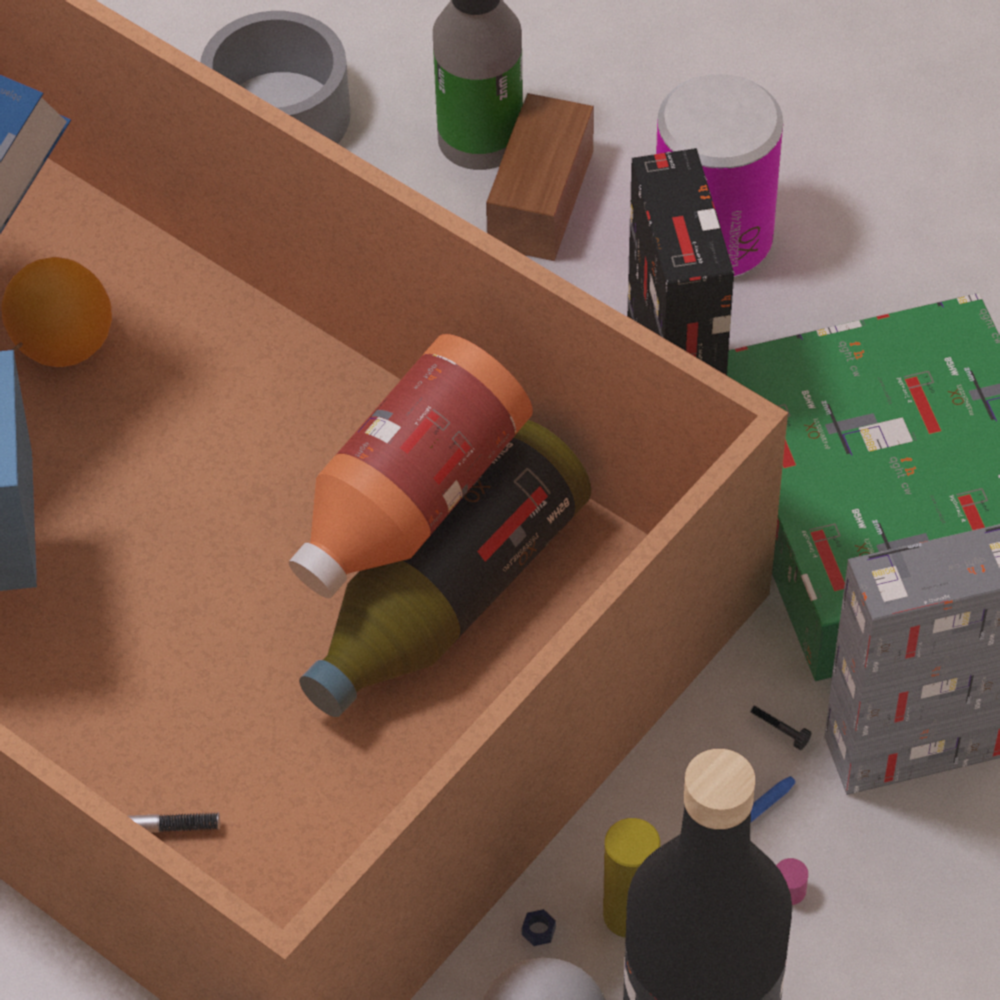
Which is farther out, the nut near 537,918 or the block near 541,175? The block.
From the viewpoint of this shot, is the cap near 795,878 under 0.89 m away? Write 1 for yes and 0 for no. 0
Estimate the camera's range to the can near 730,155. 1.76 m.
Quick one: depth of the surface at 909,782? 1.64 m.
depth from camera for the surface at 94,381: 1.80 m.
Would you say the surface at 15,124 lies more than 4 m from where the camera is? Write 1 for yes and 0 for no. 0
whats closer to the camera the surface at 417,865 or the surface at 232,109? The surface at 417,865.
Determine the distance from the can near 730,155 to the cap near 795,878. 0.44 m.
